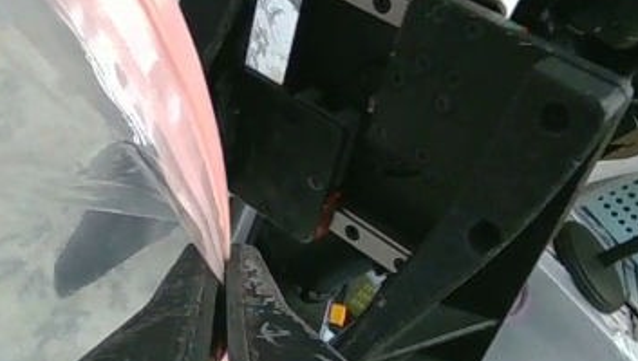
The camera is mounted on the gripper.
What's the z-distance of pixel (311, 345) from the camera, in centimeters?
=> Around 9.5 centimeters.
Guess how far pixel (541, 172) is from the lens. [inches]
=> Depth: 7.6 inches.
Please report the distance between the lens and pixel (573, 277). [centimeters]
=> The depth is 87.8 centimeters.
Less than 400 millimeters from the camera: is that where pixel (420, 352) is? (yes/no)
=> yes
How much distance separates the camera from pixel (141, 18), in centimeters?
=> Maybe 7.4 centimeters.
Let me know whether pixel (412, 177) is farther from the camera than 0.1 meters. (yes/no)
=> yes
